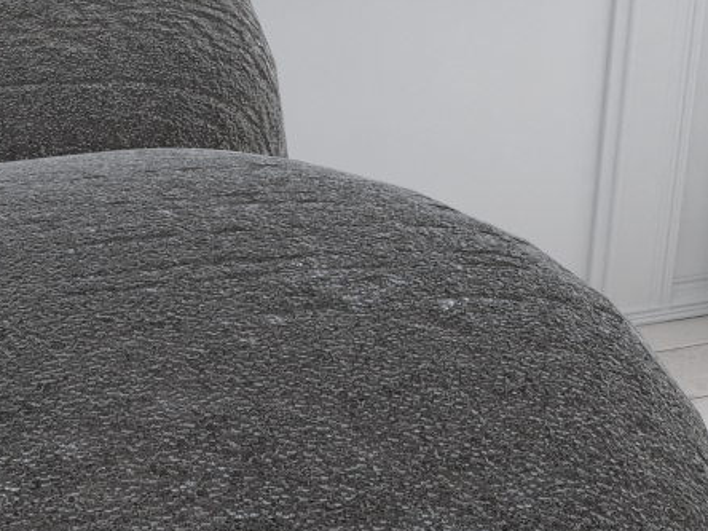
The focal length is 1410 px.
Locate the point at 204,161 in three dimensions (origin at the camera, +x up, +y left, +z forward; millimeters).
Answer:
(15, 21, 202)

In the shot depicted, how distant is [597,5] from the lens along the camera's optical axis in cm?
245

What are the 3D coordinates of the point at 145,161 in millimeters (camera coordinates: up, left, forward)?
(15, 30, 203)

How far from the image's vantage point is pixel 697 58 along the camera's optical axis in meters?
2.54

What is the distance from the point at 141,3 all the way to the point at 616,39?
2.28m

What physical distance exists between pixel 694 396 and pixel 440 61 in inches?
29.0

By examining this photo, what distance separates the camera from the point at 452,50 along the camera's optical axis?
2396 millimetres

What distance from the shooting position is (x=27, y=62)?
0.83 ft

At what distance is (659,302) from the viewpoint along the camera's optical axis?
274 centimetres

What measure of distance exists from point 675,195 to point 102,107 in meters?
2.49

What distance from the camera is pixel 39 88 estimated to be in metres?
0.25

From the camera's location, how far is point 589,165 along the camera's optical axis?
2.58 meters

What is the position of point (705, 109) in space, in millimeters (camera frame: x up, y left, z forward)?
(291, -655, 2617)

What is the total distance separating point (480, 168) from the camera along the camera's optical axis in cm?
251

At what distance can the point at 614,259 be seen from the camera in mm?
2658
